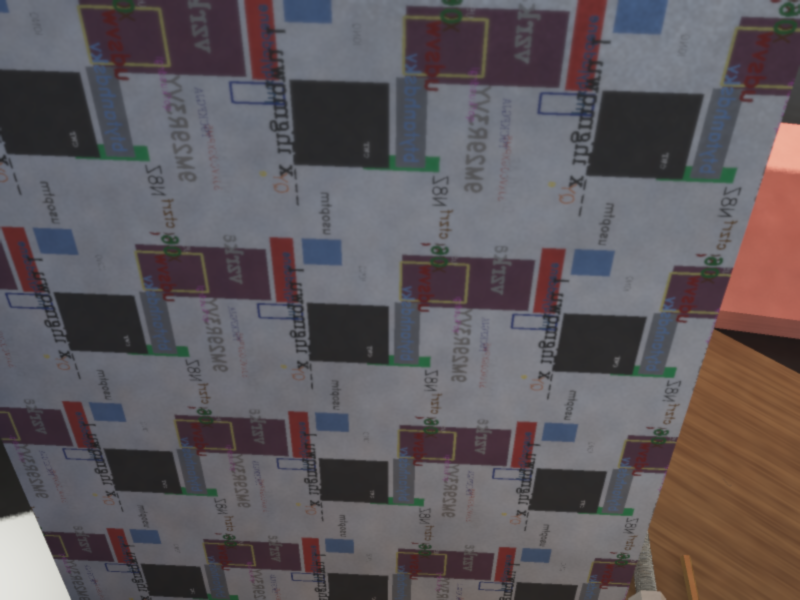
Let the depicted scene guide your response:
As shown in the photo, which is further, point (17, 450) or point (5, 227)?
point (17, 450)

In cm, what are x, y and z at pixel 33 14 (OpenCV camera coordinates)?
(-7.2, -5.6, 19.7)

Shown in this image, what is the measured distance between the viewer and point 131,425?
0.941ft

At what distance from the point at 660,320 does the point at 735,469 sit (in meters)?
0.204

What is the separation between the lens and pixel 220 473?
11.85 inches

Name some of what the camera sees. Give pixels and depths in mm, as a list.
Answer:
- bolt (645, 576): 376 mm

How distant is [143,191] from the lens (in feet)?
0.744

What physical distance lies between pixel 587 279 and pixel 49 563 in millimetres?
259

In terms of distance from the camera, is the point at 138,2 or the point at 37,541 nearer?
the point at 138,2

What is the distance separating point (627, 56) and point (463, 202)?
0.049 meters

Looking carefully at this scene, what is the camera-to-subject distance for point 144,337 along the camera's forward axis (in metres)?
0.261

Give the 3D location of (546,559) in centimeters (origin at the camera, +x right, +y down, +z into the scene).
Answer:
(4.8, 8.4, 32.5)

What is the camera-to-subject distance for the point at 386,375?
0.266m

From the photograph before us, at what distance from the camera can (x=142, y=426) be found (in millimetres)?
287

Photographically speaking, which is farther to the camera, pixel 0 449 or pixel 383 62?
pixel 0 449

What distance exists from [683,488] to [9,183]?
0.982ft

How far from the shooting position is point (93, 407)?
0.925ft

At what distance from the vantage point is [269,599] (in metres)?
0.352
